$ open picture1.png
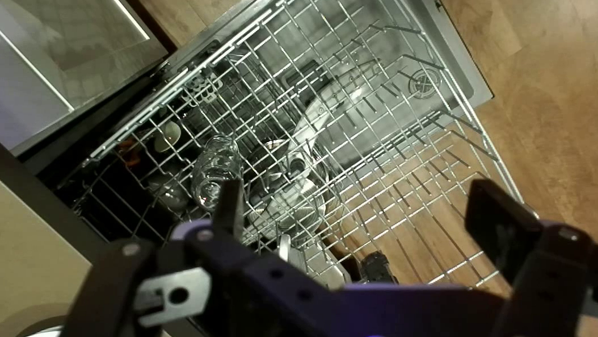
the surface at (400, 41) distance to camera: 1.1 metres
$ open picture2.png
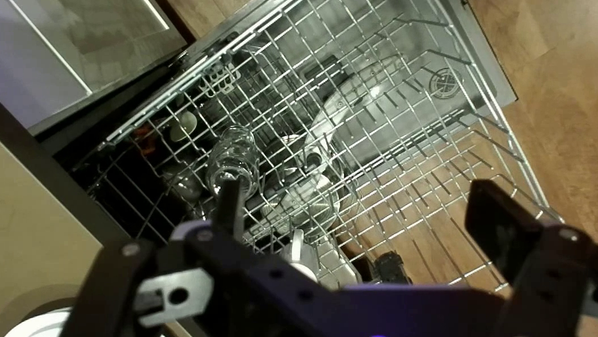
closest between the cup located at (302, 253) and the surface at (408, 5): the cup located at (302, 253)
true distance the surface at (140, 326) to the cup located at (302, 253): 0.7 metres
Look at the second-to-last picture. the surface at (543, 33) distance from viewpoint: 1.3 metres
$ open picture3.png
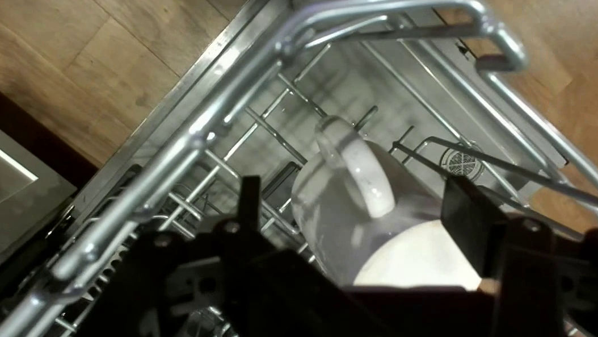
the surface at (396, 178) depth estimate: 0.2 metres
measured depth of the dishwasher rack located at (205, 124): 0.1 metres
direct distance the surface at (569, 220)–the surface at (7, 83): 1.3 metres
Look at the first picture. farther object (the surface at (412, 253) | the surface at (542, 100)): the surface at (412, 253)
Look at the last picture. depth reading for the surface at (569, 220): 1.1 metres
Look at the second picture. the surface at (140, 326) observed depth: 0.1 metres
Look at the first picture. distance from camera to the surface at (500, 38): 1.3 metres
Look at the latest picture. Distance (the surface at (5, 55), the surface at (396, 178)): 0.9 metres
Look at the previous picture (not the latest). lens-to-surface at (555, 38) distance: 1.2 metres
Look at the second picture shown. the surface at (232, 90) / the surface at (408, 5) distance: 0.5 metres
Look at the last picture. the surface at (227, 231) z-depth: 0.1 metres
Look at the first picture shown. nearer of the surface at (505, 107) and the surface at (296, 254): the surface at (296, 254)
